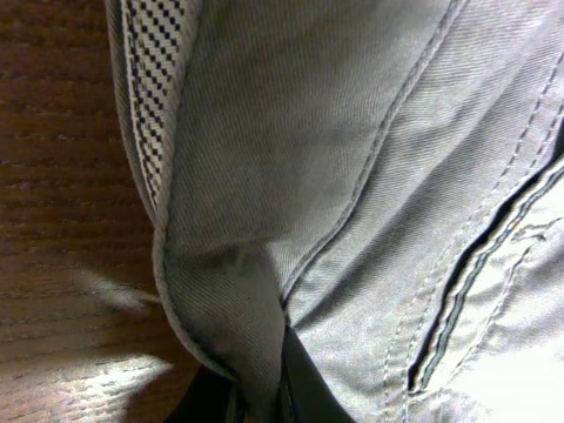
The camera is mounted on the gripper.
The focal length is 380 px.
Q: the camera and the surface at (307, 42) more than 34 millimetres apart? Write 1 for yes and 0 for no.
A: 1
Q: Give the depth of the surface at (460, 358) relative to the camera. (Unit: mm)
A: About 150 millimetres
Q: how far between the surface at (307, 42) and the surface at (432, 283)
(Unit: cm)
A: About 8.7 centimetres
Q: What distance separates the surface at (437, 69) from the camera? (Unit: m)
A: About 0.088 metres
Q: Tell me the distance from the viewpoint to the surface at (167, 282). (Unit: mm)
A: About 75 millimetres
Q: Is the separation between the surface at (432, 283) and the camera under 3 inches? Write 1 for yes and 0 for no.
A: 0
